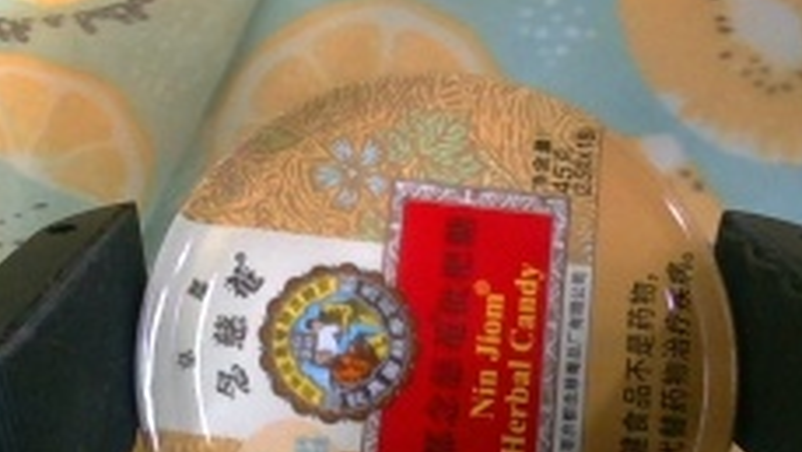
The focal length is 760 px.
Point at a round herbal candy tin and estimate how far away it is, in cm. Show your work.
Position in the image: (439, 362)
Edges: (145, 373), (733, 373)
Size in the image = 733 − 145 = 588 px
Real size ≈ 6.2 cm
Distance = focal length × real size ÷ size in the image = 760 × 6.2 ÷ 588 = 8.0 cm
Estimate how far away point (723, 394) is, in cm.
7.8
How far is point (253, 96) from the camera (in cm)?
12.5
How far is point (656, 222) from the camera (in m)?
0.080
